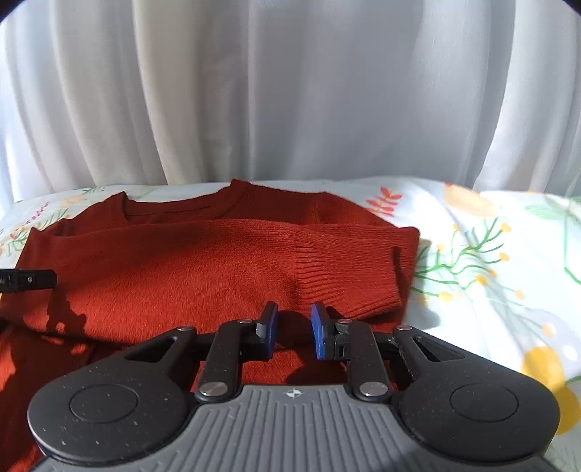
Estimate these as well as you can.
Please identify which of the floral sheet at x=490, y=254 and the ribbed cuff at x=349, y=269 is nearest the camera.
the ribbed cuff

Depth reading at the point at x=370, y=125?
13.4 inches

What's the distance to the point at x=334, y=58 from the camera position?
11.2 inches

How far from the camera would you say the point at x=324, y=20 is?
9.8 inches

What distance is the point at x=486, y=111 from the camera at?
11.0 inches

